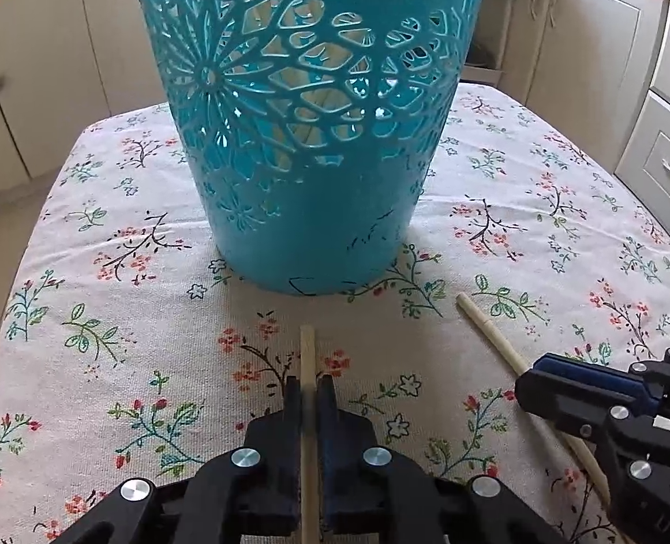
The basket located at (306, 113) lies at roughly 8.9 centimeters from the camera.
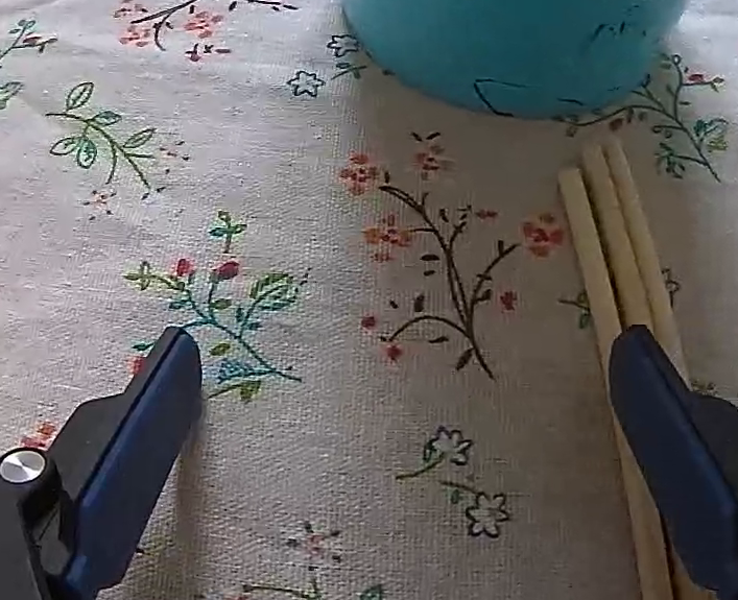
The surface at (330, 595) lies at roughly 11.1 centimeters from the camera.
